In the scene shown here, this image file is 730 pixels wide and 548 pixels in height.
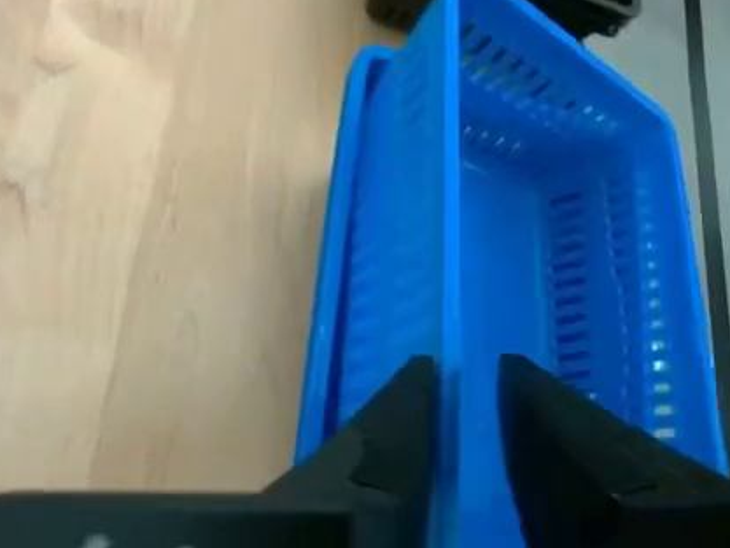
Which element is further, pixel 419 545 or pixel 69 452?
pixel 69 452

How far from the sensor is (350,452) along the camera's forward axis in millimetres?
67

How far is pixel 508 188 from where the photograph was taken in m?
0.215

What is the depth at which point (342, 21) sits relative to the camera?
0.257 meters

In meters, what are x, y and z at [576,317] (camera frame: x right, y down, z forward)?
(0.077, 0.016, 0.200)

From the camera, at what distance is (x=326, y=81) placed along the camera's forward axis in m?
0.246

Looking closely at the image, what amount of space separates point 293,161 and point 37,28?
0.100 m

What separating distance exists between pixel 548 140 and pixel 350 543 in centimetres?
19.3

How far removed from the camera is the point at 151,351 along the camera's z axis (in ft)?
0.640

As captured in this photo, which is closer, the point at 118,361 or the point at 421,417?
the point at 421,417

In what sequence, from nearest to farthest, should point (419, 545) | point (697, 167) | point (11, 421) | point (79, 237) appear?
1. point (419, 545)
2. point (11, 421)
3. point (79, 237)
4. point (697, 167)

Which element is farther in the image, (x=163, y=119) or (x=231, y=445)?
(x=163, y=119)

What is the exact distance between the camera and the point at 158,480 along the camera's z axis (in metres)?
0.185

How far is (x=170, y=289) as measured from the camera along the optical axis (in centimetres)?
20.3

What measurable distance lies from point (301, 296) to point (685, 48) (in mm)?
1863

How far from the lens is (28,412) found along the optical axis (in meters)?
0.180

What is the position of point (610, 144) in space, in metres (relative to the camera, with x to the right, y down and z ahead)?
(0.090, -0.048, 0.202)

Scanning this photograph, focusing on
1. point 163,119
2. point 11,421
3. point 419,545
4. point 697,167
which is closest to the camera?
point 419,545

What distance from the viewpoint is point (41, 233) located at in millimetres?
195

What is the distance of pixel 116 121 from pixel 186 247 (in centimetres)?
5.3

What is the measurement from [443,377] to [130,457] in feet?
0.422

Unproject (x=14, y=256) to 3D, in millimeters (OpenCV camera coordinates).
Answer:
(-111, -6, 190)

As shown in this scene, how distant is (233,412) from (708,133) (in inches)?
69.84
